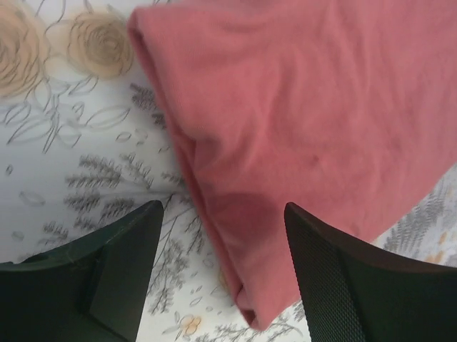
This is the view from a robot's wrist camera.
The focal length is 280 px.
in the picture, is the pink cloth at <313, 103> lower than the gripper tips No
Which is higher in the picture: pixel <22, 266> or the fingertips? The fingertips
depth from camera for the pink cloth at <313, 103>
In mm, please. 156mm
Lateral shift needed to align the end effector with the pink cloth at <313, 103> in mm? Right: 51mm
